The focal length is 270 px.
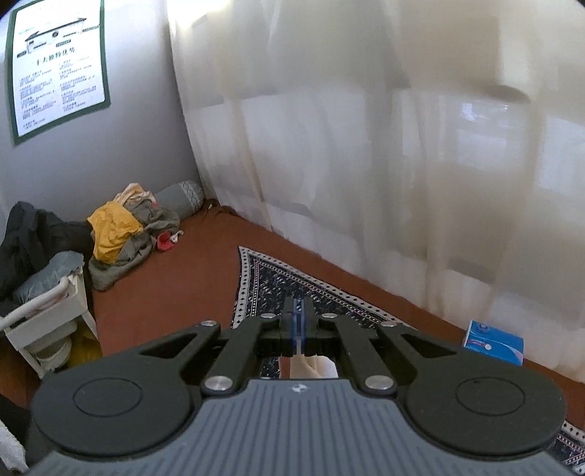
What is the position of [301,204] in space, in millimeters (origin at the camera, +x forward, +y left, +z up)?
(787, -12, 110)

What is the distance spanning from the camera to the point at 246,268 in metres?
0.790

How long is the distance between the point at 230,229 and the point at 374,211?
1.991 feet

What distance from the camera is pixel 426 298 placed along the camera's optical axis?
578mm

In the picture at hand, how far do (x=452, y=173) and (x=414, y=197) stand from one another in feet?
0.342

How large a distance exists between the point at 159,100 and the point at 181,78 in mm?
144

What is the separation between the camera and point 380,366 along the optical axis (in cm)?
6.3

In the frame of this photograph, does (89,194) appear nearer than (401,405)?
No

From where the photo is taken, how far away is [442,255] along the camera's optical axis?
0.505 meters

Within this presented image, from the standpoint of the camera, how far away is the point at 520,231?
34.7 cm

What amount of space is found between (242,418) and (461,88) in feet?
1.590

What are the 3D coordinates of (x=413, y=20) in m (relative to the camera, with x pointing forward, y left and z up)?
(0.315, -0.197, 0.374)

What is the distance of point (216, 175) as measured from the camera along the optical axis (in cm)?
108.2

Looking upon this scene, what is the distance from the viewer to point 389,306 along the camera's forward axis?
60.3 cm

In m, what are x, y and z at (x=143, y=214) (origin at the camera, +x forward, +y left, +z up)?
(0.955, 0.605, 0.111)

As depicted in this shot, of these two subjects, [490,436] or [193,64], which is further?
[193,64]

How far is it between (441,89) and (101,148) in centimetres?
120.1

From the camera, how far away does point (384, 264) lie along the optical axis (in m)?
0.643

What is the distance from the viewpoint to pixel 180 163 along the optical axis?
1.143 metres

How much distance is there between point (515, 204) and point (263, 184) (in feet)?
2.396

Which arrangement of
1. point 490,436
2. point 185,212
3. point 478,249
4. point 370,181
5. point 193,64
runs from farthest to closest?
point 185,212 > point 193,64 > point 370,181 > point 478,249 > point 490,436

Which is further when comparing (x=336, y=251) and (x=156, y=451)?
(x=336, y=251)

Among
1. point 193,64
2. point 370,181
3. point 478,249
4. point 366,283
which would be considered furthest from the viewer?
point 193,64
